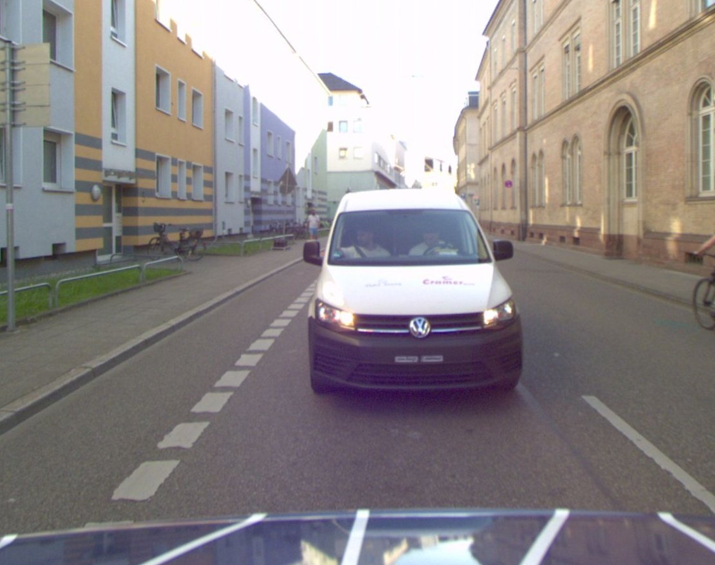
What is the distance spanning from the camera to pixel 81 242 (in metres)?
13.9

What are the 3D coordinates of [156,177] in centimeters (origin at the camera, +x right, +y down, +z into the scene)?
(-623, -330, 1813)

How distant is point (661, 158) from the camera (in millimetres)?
15133

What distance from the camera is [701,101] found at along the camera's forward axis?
13287 mm

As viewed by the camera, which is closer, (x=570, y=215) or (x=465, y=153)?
(x=570, y=215)

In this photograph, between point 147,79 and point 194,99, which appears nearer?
point 147,79

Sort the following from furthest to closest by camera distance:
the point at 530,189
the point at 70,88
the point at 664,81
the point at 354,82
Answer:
the point at 354,82
the point at 530,189
the point at 664,81
the point at 70,88

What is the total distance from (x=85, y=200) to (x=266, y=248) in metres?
9.61

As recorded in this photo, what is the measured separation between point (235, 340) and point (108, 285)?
16.4 ft

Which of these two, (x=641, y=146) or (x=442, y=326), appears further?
(x=641, y=146)

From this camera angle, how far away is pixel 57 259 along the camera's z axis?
13.3 metres

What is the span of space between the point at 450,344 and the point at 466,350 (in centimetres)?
15

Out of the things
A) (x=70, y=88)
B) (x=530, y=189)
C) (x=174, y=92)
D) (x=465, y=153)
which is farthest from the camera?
(x=465, y=153)

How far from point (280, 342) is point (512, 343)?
383 cm

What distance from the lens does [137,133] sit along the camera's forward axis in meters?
16.6

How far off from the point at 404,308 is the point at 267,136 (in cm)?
2864

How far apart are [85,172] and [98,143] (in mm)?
994

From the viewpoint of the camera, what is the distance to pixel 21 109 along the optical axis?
6850mm

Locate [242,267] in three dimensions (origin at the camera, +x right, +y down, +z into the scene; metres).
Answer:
(-3.28, -0.50, 16.90)

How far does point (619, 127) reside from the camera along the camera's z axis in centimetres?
1839

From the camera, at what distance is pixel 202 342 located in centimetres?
793

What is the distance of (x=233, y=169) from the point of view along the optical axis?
1025 inches

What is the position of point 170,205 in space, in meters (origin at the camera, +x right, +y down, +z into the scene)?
(-6.13, -2.59, 19.29)
